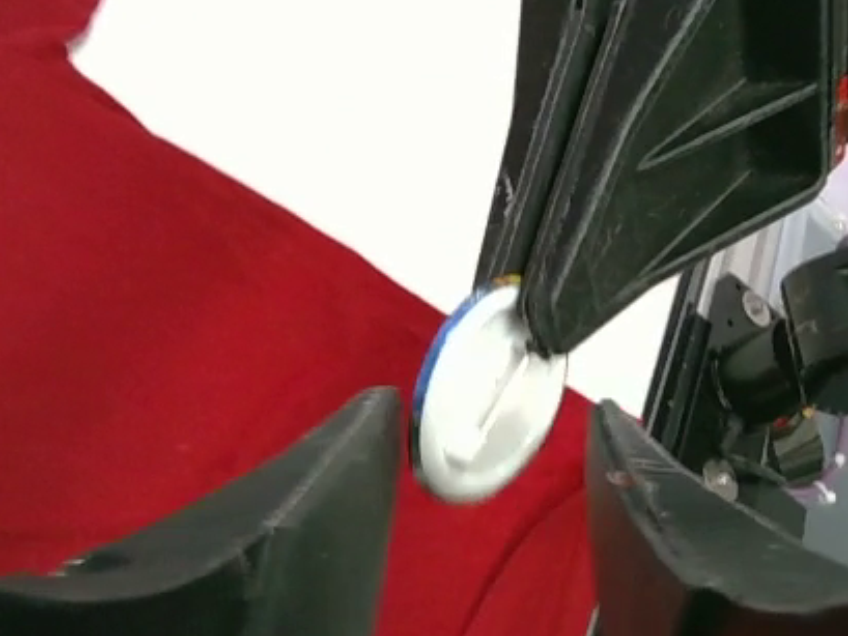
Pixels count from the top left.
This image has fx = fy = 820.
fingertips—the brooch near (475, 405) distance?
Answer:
About 0.9 centimetres.
